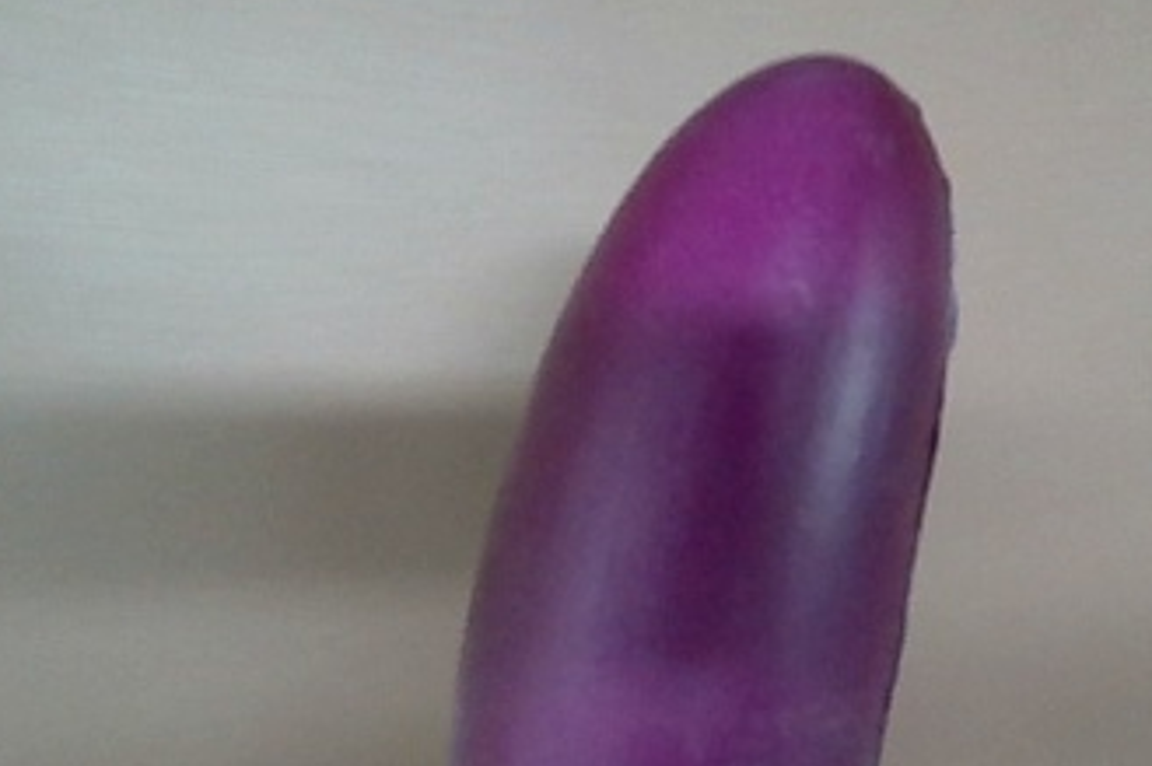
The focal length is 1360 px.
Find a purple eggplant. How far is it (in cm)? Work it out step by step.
Location: (684, 634)
Edges: (463, 675), (879, 739)
Size in the image = √((879 − 463)² + (739 − 675)²) = 421 px
Physical size ≈ 3.4 cm
Depth = focal length × physical size ÷ size in the image = 1360 × 3.4 ÷ 421 = 11.0 cm
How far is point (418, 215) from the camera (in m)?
0.211
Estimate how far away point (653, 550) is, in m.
0.101
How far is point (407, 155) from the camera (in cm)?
21.0
